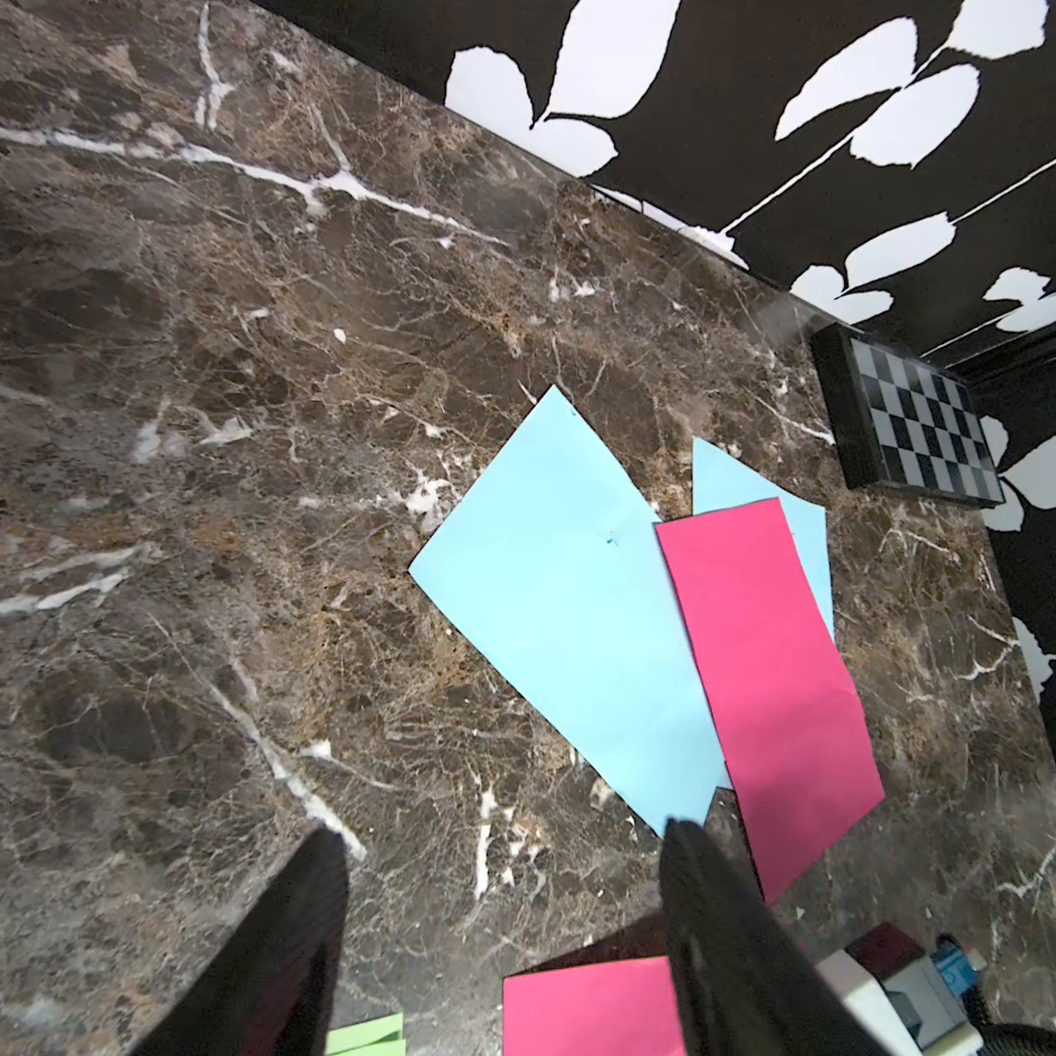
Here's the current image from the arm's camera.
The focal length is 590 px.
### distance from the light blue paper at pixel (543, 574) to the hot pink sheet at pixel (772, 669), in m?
0.188 m.

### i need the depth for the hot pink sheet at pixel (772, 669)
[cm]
38.9 cm.

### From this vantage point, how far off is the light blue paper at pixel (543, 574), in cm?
31.0 cm.

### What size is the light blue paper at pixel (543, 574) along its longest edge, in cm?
20.7 cm.

